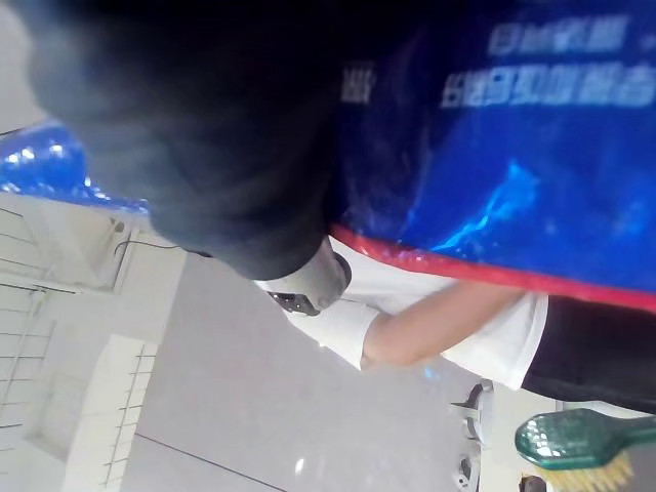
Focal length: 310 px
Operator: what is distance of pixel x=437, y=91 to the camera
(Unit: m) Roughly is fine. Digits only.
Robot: 0.07
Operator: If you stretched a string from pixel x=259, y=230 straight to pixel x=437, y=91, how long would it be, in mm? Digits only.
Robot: 48
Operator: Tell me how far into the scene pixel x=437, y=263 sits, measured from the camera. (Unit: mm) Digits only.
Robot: 82
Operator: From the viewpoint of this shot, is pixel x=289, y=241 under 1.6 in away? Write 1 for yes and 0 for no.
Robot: 0
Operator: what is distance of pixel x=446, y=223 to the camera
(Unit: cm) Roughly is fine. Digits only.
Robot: 8
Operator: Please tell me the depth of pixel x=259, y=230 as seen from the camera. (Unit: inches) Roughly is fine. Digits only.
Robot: 3
